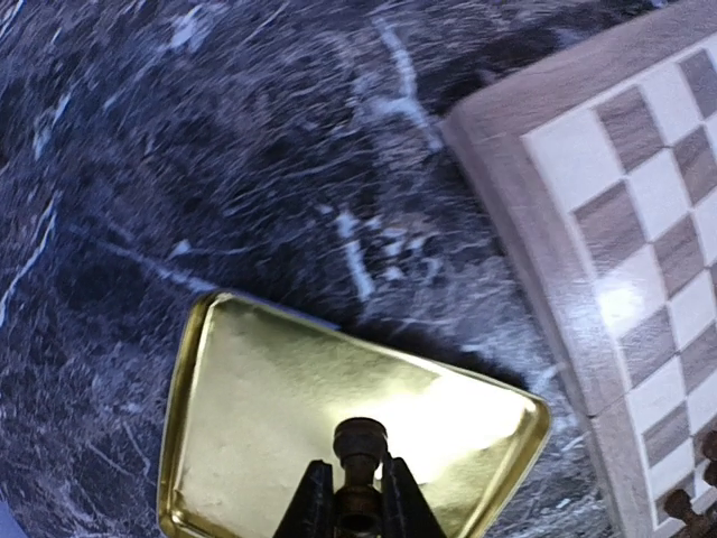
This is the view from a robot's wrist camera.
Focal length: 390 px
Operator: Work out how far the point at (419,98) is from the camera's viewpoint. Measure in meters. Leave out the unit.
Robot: 0.154
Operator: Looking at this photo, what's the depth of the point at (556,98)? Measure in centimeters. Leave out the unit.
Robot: 11.9
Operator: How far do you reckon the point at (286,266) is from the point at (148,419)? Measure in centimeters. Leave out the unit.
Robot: 12.2
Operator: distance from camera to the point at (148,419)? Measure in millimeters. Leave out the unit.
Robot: 186
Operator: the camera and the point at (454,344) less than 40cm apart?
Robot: yes
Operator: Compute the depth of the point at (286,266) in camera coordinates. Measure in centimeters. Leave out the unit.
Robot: 16.8
